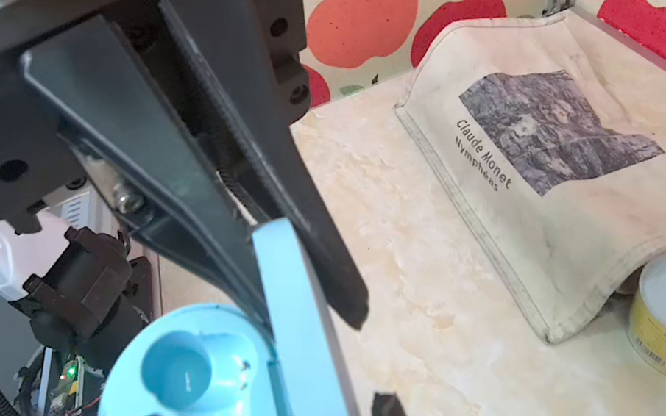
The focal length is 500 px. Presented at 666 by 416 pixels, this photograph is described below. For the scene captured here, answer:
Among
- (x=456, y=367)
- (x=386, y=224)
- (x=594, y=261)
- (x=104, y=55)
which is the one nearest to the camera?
(x=104, y=55)

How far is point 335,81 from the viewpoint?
2.631 feet

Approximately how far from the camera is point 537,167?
19.13 inches

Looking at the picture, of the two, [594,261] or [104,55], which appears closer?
[104,55]

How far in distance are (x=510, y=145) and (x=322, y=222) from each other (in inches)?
17.52

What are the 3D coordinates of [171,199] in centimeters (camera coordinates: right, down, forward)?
(-3.2, -0.2, 9.8)

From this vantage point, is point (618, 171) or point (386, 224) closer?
point (618, 171)

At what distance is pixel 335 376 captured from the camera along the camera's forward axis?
3.11 inches

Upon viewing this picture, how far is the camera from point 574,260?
0.45 metres

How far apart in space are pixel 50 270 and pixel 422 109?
43.8 centimetres

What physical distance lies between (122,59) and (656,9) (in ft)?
2.62

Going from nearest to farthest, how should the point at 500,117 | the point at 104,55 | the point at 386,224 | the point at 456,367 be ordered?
the point at 104,55
the point at 456,367
the point at 500,117
the point at 386,224

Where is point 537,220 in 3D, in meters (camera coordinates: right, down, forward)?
(0.195, 0.008, 0.470)

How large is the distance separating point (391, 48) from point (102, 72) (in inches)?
29.31

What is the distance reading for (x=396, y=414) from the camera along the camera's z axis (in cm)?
9.3

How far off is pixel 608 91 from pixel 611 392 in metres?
0.38

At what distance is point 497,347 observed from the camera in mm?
469

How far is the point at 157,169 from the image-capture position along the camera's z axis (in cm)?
9.8

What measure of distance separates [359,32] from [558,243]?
449 millimetres

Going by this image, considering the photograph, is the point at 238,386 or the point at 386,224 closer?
the point at 238,386

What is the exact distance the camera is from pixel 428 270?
53.2 centimetres

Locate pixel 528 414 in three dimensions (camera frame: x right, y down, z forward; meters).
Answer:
(0.164, 0.158, 0.430)

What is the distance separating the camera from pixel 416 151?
0.64 metres
